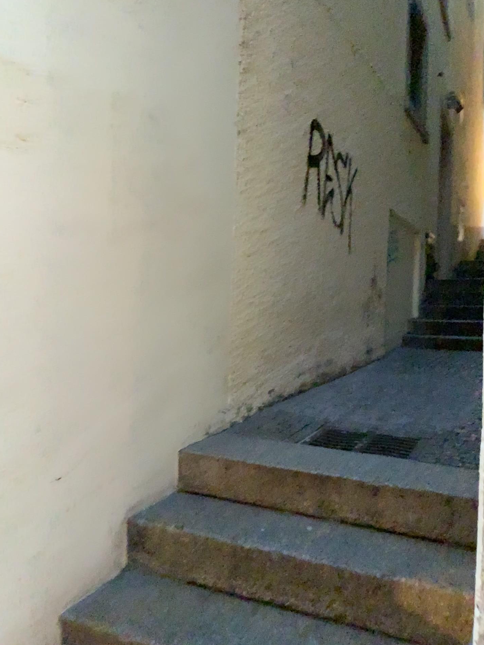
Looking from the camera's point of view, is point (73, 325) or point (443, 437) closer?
point (73, 325)

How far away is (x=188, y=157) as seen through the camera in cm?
237

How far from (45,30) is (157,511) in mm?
1730

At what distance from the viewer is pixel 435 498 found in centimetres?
186

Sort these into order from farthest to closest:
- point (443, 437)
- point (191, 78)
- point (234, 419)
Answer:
point (234, 419), point (443, 437), point (191, 78)

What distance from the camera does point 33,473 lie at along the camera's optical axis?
1.67 meters

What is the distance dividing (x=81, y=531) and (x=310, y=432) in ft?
4.21

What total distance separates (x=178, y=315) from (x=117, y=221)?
0.54 m

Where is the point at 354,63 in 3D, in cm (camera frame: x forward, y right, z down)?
(434, 90, -209)

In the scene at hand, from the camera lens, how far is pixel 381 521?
1.91 m

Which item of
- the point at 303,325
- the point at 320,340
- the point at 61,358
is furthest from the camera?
the point at 320,340

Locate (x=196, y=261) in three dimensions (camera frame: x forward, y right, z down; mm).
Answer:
(2461, -209, -276)

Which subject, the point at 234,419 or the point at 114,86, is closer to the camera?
the point at 114,86

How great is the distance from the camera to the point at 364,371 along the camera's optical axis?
471 cm

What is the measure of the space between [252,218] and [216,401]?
1.00 metres

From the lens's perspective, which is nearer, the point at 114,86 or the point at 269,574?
the point at 269,574

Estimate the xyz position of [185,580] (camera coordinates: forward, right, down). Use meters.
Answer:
(1.90, -0.20, 0.90)

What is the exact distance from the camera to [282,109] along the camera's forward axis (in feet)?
10.5

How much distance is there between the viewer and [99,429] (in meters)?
1.93

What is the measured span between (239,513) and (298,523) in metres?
0.24

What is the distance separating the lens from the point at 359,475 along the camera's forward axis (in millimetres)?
2049

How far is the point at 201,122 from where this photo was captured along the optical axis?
8.02 ft

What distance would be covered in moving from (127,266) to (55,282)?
362 millimetres
